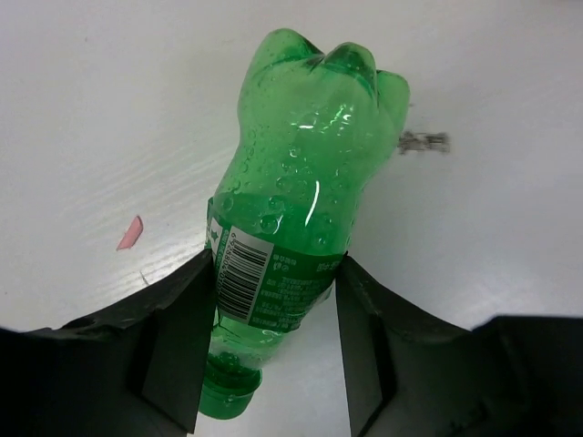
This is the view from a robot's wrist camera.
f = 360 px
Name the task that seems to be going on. gripping a plastic bottle
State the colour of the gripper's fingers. black
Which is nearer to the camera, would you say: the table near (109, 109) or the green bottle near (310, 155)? the green bottle
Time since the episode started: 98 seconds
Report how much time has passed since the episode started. 98 seconds
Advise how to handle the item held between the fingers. grip gently to avoid crushing it
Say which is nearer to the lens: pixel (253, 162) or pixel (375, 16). pixel (253, 162)
